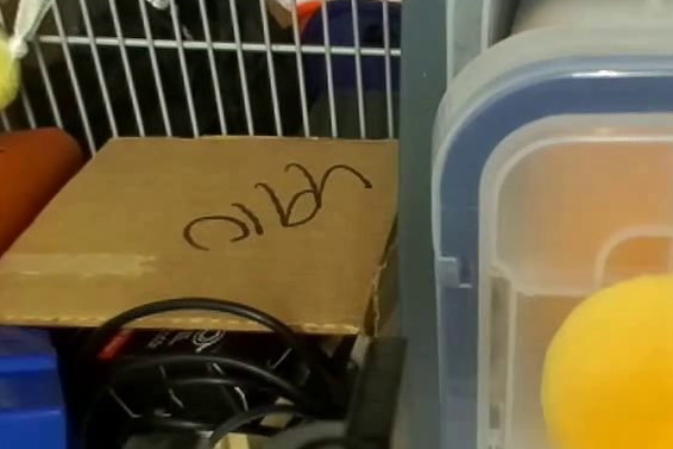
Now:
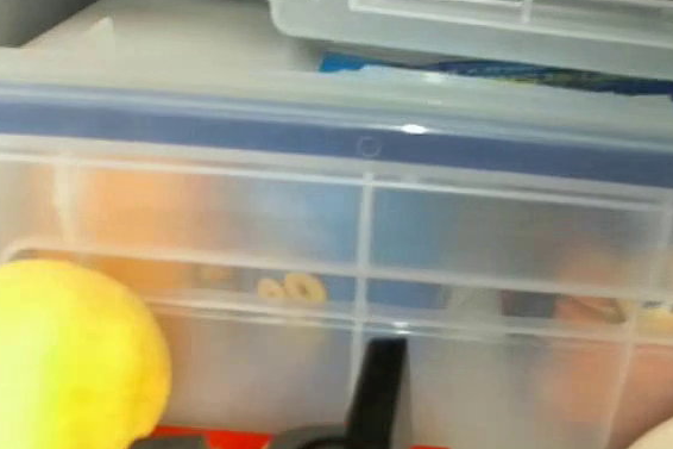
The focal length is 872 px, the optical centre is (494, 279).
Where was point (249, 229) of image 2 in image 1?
out of view
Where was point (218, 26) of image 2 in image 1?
out of view
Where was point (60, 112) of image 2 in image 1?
out of view
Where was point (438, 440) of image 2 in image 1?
out of view
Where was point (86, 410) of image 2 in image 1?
out of view
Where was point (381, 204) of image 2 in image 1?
out of view
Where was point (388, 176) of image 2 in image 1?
out of view
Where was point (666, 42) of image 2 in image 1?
out of view
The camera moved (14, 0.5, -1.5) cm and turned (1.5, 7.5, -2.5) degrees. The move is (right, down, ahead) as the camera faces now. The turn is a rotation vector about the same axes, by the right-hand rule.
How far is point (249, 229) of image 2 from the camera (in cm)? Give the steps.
Match in image 1: out of view, so can't triangulate
Depth by eye ≈ 25.0 cm
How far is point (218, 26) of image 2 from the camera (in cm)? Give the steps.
Match in image 1: out of view, so can't triangulate
Depth by eye ≈ 30.9 cm
